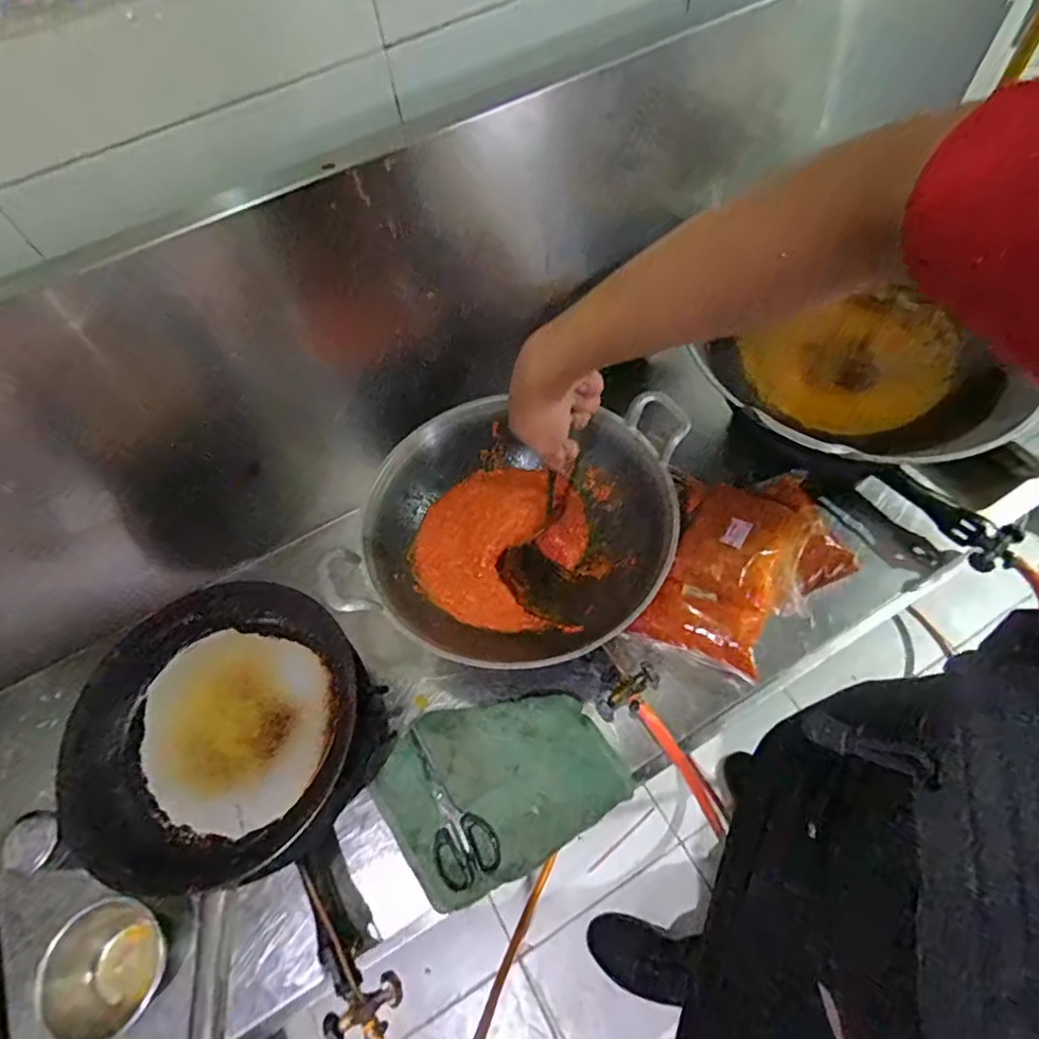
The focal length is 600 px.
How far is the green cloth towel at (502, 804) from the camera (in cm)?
76.1
